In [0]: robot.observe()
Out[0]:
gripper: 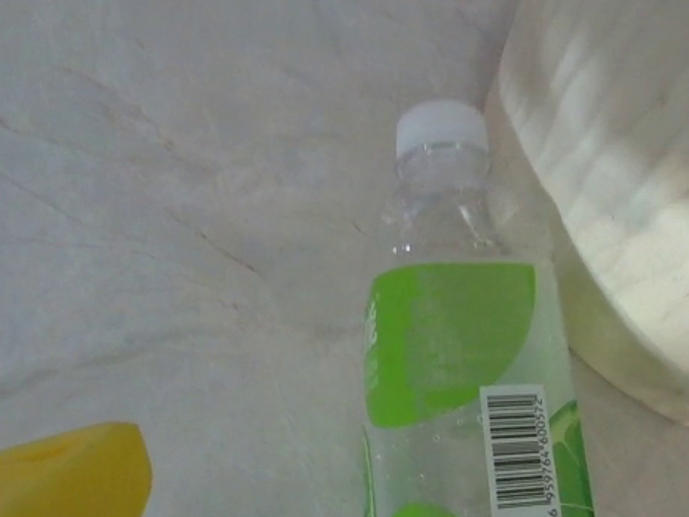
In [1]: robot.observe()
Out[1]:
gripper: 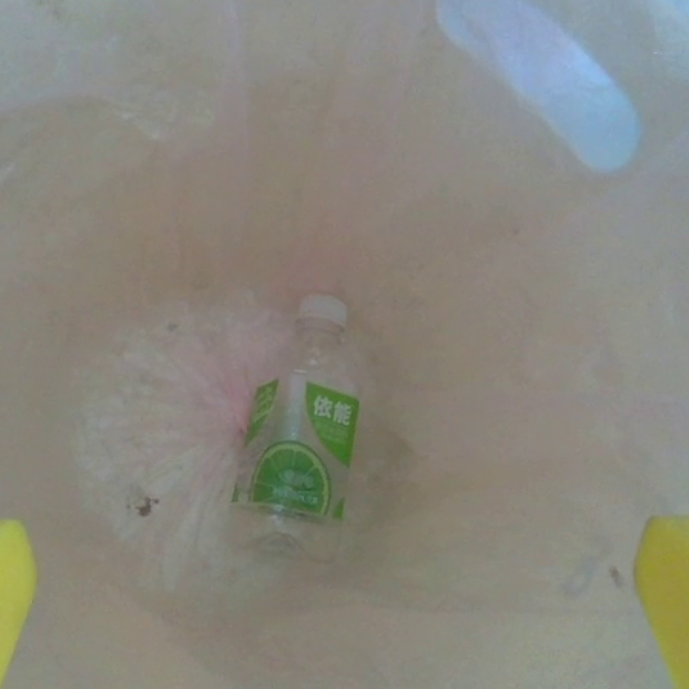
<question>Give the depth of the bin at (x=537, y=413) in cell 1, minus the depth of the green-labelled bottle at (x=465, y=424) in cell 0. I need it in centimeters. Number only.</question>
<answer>9.5</answer>
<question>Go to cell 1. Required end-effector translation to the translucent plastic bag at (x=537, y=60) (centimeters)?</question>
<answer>7.1 to the right; 6.3 up; 15.5 forward</answer>
